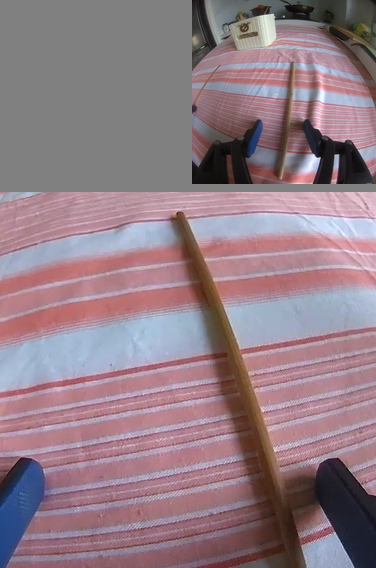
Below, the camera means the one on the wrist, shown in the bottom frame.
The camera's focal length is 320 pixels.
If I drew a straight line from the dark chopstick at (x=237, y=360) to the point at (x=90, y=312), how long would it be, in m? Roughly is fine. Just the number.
0.07
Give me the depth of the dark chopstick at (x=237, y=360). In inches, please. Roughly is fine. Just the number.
5
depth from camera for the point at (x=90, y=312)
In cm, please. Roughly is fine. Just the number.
15
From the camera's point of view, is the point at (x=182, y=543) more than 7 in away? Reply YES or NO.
NO
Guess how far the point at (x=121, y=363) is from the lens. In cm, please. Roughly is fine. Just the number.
13
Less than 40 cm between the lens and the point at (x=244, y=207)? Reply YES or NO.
YES
